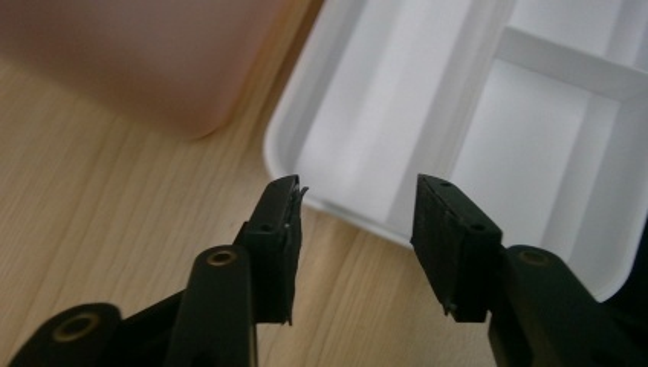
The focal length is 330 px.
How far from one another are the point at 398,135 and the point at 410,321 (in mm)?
93

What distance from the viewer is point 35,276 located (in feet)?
0.558

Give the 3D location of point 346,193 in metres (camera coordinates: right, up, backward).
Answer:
(0.011, -0.005, -0.169)

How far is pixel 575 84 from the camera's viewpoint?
0.171m

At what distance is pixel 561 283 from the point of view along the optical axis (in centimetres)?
6.1

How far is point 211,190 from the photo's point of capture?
17.2cm

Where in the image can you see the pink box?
[139,63]

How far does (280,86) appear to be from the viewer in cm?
17.8

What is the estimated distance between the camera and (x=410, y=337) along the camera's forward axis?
15.9 cm

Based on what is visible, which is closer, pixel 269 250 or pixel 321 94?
pixel 269 250

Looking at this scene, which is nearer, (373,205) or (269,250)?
(269,250)

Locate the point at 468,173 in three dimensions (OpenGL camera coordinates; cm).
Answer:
(7.3, 0.5, -16.8)

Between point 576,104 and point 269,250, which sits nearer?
point 269,250

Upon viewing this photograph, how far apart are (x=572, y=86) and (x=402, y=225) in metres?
0.116

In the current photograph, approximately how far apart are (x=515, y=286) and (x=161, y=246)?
161mm

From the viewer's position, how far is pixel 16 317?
16.8 cm

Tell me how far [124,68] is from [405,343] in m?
0.187

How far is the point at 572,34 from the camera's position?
0.576 feet
